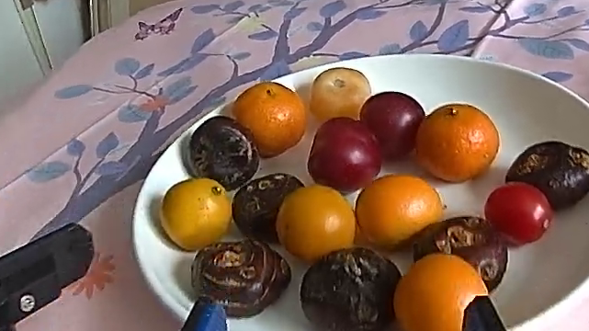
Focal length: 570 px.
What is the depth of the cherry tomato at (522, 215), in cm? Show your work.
Physical span ≈ 3.1 cm
Edge pixels: (497, 188), (541, 236)
Span in the image = √((541 − 497)² + (236 − 188)²) = 65 px
Distance from the camera = focal length × physical span / span in the image = 570 × 3.1 / 65 = 27.2 cm
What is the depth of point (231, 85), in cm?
45.9
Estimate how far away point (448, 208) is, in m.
0.298
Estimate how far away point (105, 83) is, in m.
0.508
